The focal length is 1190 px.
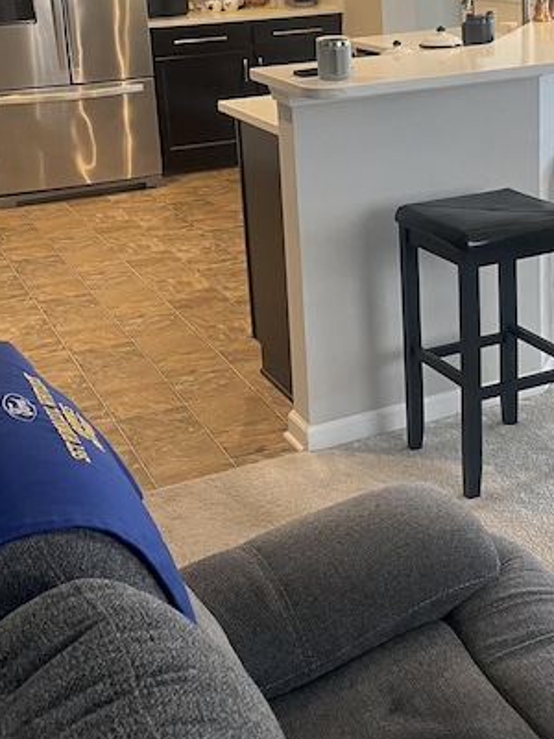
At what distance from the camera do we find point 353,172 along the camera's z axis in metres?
3.20

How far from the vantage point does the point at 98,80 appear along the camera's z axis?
6.38m

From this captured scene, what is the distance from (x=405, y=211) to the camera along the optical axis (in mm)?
3104

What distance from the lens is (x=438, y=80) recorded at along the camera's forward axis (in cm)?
306

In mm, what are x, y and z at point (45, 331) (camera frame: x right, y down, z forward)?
(-846, -146, 4453)

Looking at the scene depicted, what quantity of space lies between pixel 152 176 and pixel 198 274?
5.97ft

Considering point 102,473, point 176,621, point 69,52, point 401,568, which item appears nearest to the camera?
point 176,621

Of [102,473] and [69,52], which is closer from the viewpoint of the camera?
[102,473]

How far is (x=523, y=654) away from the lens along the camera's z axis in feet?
5.41

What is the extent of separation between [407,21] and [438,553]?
5.19 m

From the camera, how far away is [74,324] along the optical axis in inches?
178

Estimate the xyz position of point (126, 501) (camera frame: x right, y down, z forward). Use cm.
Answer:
(-14, 12, 113)

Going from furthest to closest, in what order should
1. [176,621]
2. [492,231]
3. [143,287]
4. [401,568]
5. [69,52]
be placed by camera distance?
[69,52] > [143,287] > [492,231] > [401,568] > [176,621]

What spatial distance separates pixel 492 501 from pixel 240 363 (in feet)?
4.21

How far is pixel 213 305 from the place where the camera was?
4616mm

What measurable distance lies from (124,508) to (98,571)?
0.11m

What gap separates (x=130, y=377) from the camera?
156 inches

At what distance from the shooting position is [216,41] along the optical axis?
6706mm

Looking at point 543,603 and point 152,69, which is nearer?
point 543,603

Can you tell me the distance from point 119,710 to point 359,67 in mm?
2723

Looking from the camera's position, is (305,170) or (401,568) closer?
(401,568)

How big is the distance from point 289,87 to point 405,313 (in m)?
0.68

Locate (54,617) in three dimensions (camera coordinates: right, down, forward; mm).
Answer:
(-161, 180, 913)
